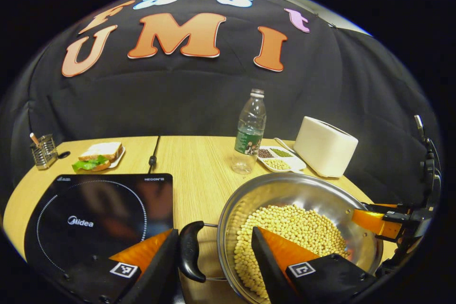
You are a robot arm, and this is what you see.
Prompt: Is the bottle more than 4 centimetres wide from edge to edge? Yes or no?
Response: yes

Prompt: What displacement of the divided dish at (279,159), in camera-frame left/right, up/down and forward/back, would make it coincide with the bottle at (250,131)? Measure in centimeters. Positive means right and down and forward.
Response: (-11.8, -6.0, -11.0)

